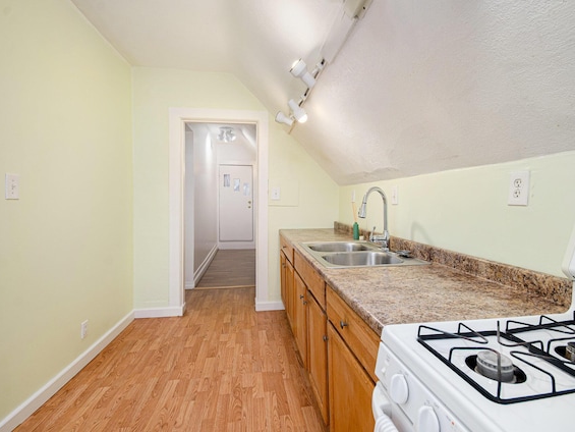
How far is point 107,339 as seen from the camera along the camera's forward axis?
2.34m

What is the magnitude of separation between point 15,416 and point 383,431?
72.3 inches

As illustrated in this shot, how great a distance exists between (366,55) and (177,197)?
2196 mm

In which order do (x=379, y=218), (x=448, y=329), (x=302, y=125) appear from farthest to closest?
(x=302, y=125), (x=379, y=218), (x=448, y=329)

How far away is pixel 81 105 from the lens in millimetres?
2017

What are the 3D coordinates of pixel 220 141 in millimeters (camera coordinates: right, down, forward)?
(-1430, -1602, 6409)

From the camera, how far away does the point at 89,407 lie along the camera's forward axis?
5.37 feet

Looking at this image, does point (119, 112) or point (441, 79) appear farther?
point (119, 112)

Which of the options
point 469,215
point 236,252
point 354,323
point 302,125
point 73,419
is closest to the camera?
point 354,323

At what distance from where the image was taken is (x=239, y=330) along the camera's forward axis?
254 cm

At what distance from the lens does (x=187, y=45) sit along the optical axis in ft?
7.81

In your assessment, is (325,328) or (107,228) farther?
(107,228)

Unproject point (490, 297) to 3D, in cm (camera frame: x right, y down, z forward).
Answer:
(65, 26, 92)

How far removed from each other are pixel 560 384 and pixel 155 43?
2.90m

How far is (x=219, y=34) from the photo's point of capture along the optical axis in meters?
2.20

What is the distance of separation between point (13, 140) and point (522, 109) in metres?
2.09

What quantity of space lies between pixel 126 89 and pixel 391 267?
2675mm

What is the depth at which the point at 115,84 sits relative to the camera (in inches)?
97.3

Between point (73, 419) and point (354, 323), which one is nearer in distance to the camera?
point (354, 323)

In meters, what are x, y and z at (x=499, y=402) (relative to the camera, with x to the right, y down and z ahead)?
(0.31, 0.27, 0.42)

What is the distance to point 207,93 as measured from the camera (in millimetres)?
2860

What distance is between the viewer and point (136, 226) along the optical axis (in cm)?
282

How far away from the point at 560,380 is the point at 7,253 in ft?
6.60
